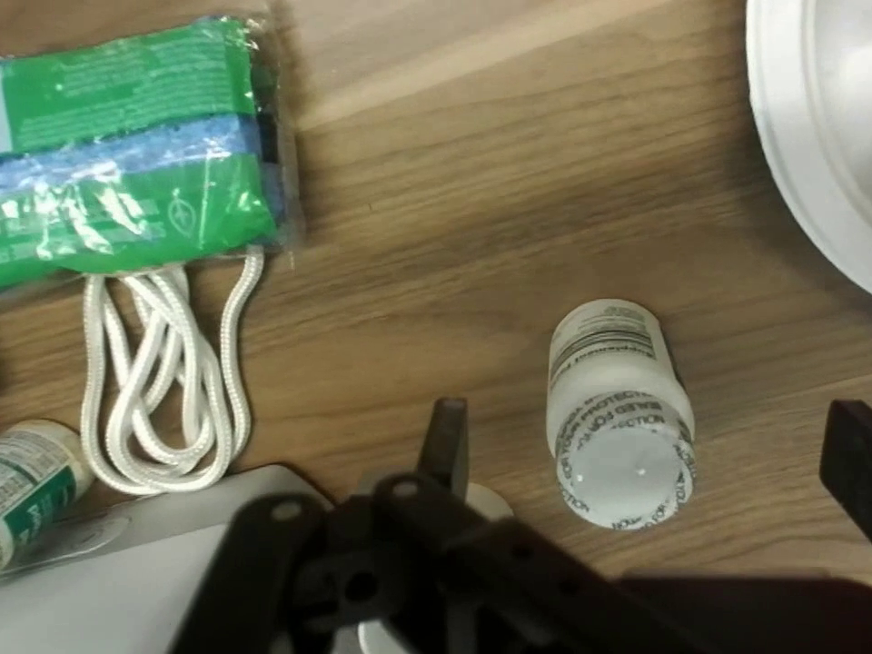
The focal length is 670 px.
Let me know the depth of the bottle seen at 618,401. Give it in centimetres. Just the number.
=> 18.5
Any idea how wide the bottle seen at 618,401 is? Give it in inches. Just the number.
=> 1.7
